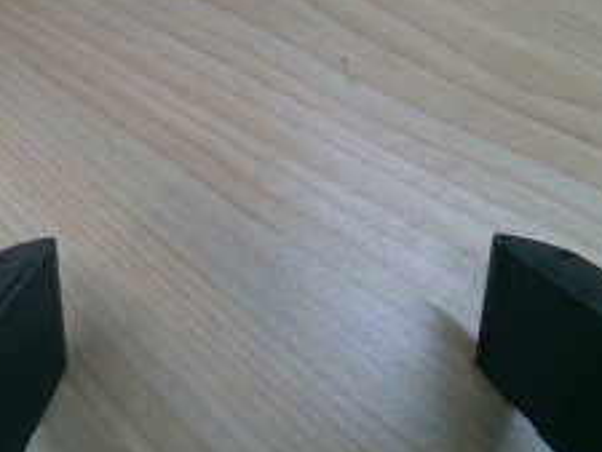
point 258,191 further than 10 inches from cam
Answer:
No
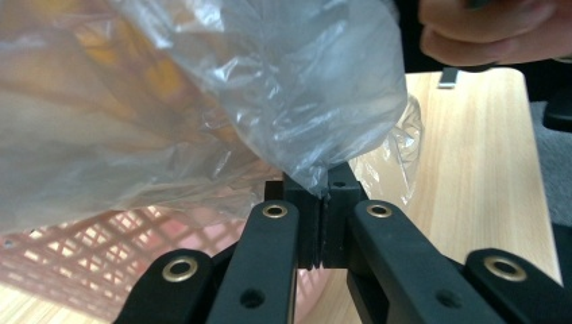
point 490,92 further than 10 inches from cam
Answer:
Yes
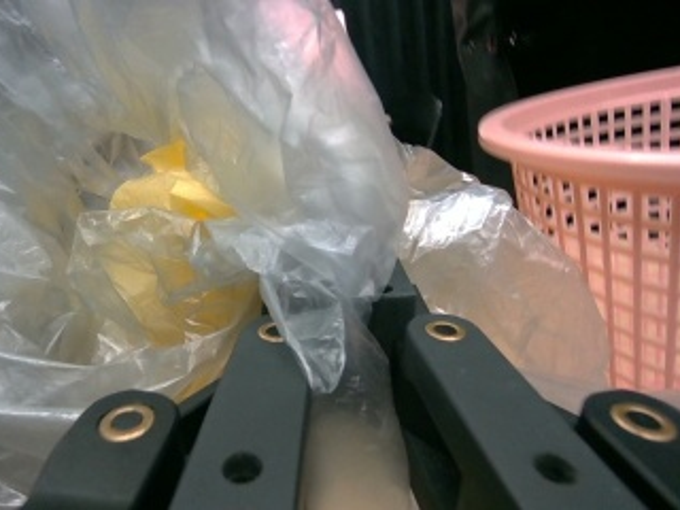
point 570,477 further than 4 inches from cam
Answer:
No
